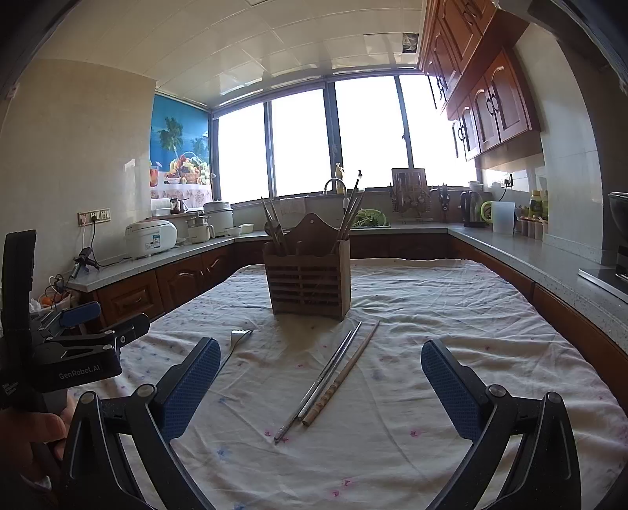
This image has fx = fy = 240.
From where this photo was taken, how far away is the chopsticks seen at (x=329, y=390)? In millimetres, please. 238
What depth would a depth sensor at the camera report for the surface at (x=517, y=221)? In millimetres, please. 886
Find the depth of the surface at (x=324, y=68). In millimetres, please. 1673
What's the distance from my viewpoint to the surface at (x=331, y=468)? In millimetres, please. 143
